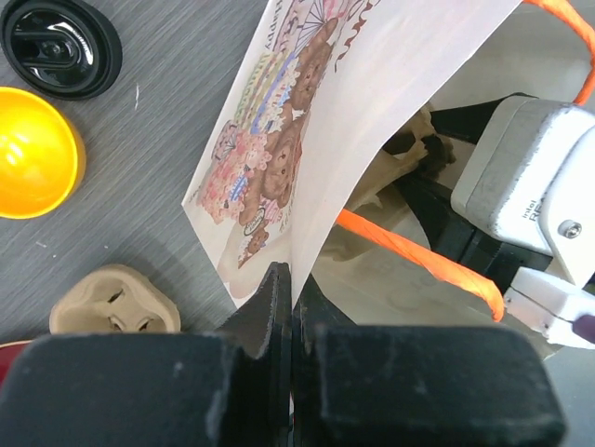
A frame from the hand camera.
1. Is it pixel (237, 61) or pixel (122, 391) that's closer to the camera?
pixel (122, 391)
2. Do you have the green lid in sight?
no
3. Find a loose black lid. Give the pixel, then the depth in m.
(60, 47), 0.314 m
